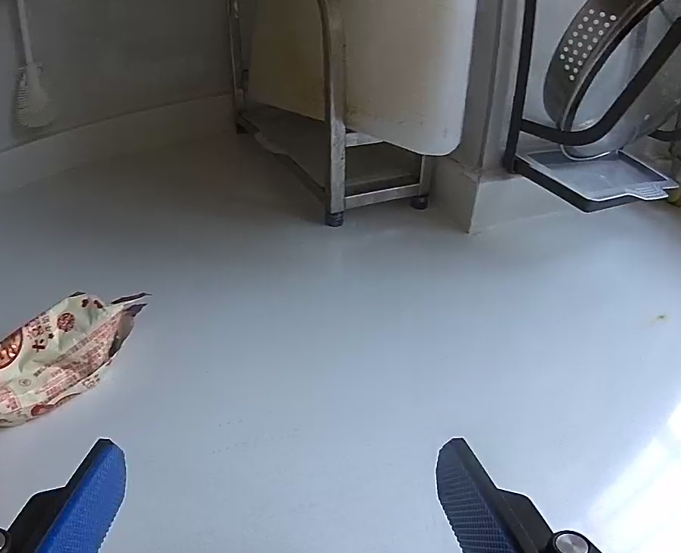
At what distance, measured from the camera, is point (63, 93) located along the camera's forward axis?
0.367 metres

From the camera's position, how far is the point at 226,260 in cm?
28.0

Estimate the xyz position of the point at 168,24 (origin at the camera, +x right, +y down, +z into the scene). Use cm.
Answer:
(-15.4, -24.7, 38.0)

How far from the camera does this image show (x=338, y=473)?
0.171 m

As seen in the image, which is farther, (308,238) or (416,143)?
(308,238)

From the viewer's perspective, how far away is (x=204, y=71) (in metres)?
0.426

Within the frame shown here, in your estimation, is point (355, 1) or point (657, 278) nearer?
point (355, 1)

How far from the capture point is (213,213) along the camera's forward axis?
32.6 cm

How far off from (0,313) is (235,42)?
31.9 centimetres

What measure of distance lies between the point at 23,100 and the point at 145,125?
0.129m

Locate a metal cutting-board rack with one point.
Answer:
(323,120)

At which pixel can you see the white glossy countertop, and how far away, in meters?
[354,349], 0.225 meters

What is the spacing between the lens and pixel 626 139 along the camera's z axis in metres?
0.318

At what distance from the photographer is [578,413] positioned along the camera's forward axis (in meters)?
0.199

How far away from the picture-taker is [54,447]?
0.547ft

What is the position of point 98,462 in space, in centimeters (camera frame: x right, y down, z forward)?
(-5.4, 4.1, 8.9)

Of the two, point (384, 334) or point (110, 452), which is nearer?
point (110, 452)

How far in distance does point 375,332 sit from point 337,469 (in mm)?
81

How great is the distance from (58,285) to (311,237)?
6.56 inches
